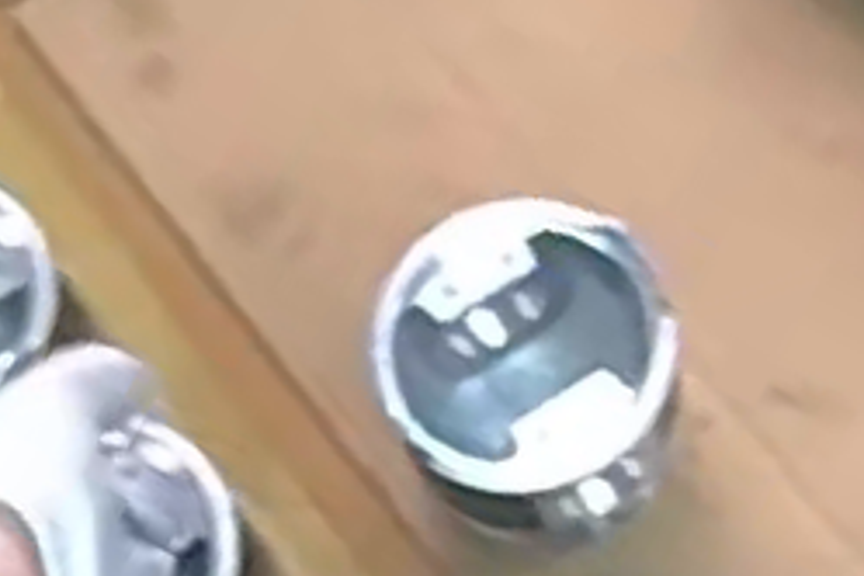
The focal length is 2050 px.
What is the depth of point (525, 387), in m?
0.676
